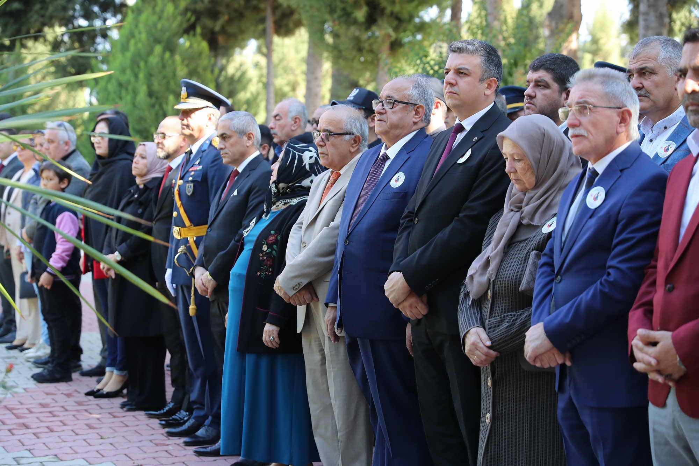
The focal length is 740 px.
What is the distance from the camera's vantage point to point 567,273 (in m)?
2.76

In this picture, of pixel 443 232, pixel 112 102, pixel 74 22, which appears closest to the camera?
pixel 443 232

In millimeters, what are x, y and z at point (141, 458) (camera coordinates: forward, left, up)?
(4992, 1398, -1516)

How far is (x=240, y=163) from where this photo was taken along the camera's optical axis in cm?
544

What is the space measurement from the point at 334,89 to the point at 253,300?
10.8 meters

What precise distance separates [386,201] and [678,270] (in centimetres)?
185

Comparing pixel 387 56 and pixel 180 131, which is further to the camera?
pixel 387 56

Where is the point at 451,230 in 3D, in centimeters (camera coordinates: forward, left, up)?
(343, -47, 1)

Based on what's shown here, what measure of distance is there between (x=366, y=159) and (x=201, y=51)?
39.6 feet

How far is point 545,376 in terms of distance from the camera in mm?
3123

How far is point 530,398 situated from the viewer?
3.13 m

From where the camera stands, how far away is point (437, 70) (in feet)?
27.4

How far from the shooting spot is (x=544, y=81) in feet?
13.3

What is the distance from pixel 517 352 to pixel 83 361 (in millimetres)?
6158

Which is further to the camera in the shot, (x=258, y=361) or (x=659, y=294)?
(x=258, y=361)

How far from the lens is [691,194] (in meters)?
2.46

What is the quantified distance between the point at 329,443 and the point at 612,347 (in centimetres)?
222

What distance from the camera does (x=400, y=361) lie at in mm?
3934

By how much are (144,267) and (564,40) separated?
5.56 m

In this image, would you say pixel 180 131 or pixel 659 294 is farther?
pixel 180 131

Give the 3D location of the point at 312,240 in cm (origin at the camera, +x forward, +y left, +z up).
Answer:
(430, 21, -4)

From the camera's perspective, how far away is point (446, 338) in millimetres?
3477

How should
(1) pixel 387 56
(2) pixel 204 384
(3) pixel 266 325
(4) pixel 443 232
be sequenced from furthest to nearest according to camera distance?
1. (1) pixel 387 56
2. (2) pixel 204 384
3. (3) pixel 266 325
4. (4) pixel 443 232
